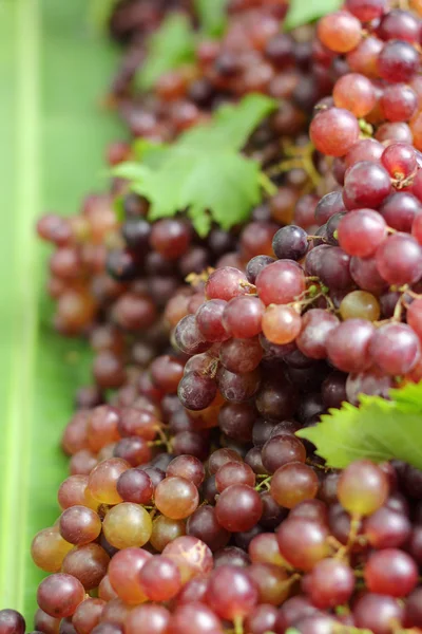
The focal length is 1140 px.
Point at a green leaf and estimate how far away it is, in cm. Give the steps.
Position in the image: (202, 169)
Edge pixels: (151, 201), (273, 108)
Apparent size = sqrt((273 - 151)^2 + (201 - 108)^2) = 153 px
Real size ≈ 6.6 cm
Depth = focal length * real size / apparent size = 1140 * 6.6 / 153 = 49.2 cm
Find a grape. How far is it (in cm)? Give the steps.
Position in the image: (362, 488)
Edge pixels: (358, 515), (367, 460)
Apparent size = sqrt((367 - 358)^2 + (515 - 460)^2) = 56 px
Real size ≈ 1.6 cm
Depth = focal length * real size / apparent size = 1140 * 1.6 / 56 = 32.6 cm
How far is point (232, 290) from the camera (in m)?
0.37
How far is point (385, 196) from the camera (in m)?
0.36
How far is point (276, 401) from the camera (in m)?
0.37
